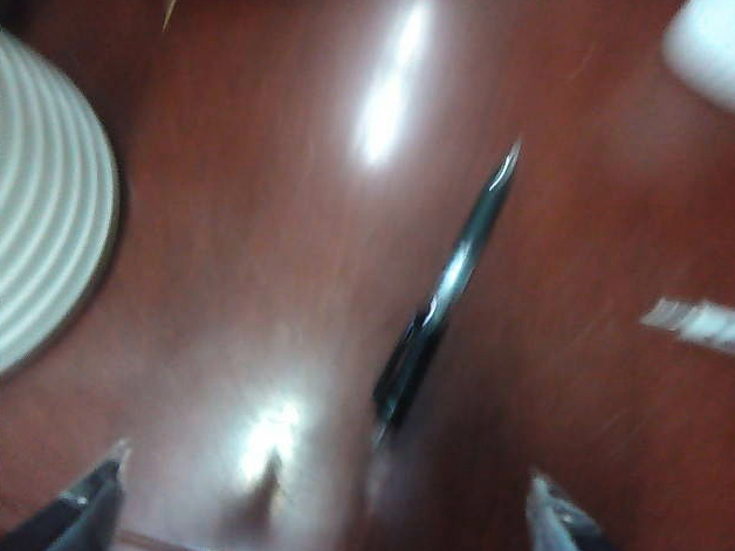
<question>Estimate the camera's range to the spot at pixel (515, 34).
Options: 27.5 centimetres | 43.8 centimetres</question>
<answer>27.5 centimetres</answer>
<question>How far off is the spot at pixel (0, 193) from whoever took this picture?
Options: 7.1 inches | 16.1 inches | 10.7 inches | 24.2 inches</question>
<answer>7.1 inches</answer>
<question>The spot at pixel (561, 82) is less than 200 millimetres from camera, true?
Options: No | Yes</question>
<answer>No</answer>
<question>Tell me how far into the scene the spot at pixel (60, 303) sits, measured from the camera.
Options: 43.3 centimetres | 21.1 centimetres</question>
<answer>21.1 centimetres</answer>
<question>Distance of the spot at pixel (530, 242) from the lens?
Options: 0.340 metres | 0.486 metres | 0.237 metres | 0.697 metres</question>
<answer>0.237 metres</answer>
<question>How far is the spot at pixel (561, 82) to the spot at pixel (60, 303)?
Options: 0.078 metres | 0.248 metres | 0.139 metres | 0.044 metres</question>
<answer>0.248 metres</answer>
